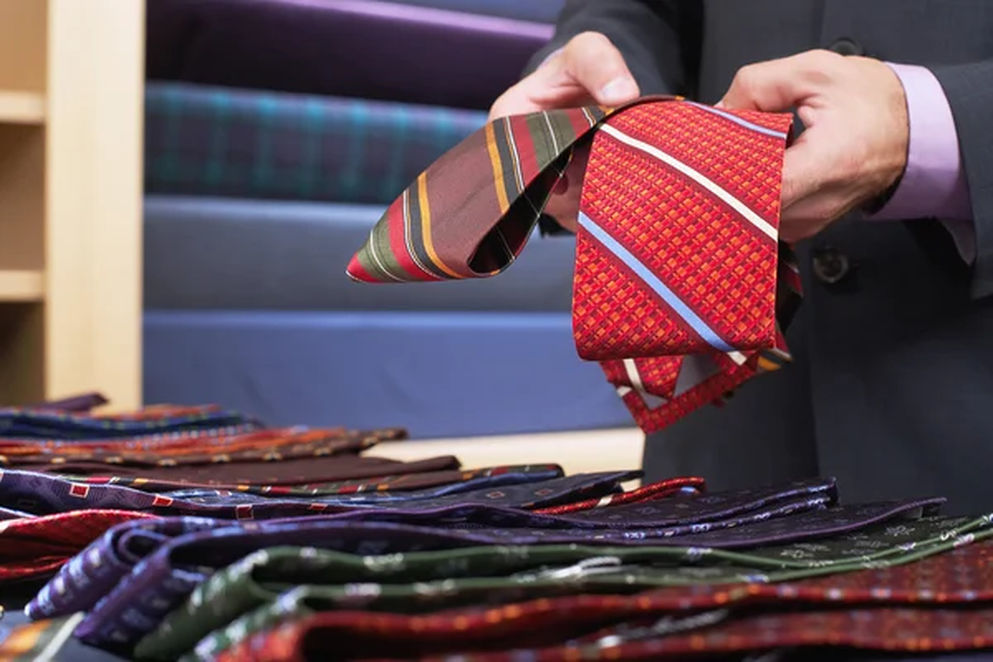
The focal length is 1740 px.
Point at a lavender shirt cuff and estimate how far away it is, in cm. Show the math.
Position in the image: (932, 163)
Edges: (916, 67), (964, 259)
Apparent size = sqrt((964 - 916)**2 + (259 - 67)**2) = 198 px
Real size ~ 9.0 cm
Distance from the camera = focal length * real size / apparent size = 1740 * 9.0 / 198 = 79.1 cm
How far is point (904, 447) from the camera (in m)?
0.951
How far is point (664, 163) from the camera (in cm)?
71.7
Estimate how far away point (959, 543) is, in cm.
67.1
